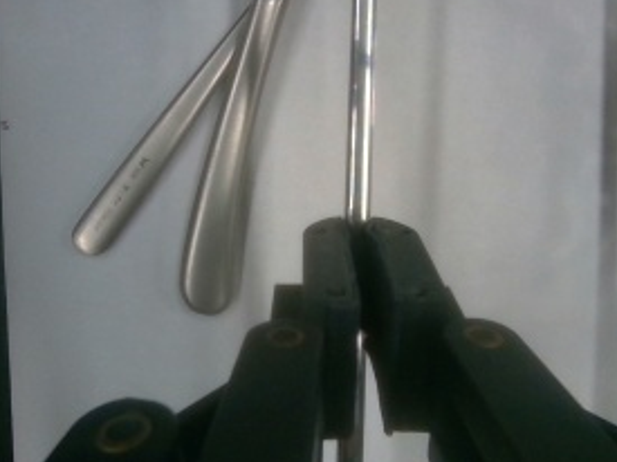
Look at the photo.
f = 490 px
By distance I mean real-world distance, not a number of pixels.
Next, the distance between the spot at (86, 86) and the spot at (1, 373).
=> Roughly 0.104 meters.
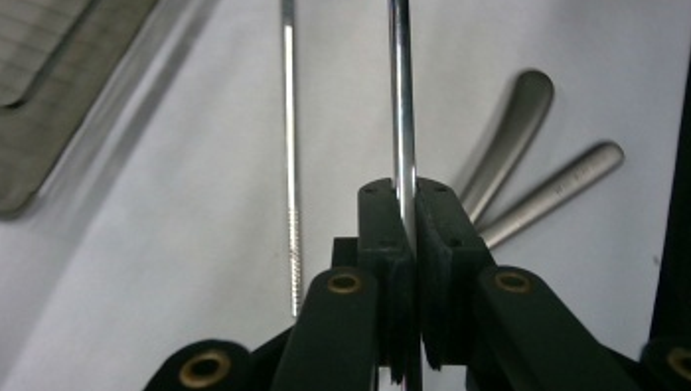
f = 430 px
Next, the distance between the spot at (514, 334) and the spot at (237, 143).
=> Roughly 0.146 meters.
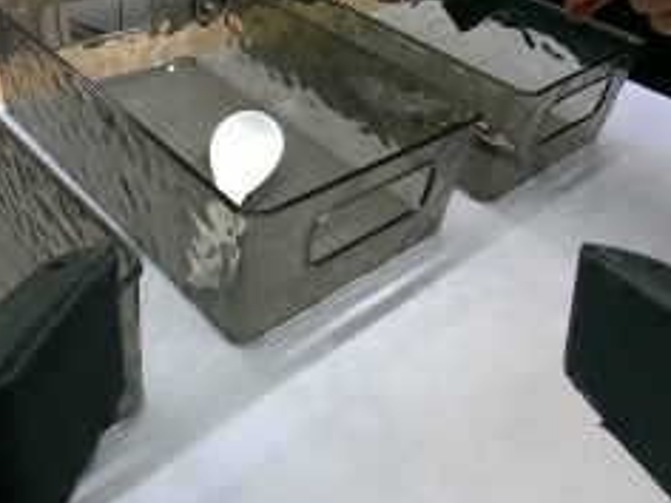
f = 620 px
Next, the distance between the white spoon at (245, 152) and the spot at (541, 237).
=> Roughly 0.181 meters.
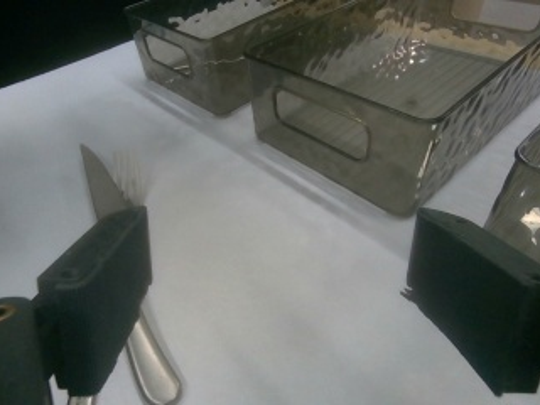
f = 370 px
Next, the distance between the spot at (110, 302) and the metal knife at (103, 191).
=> Roughly 0.231 meters.
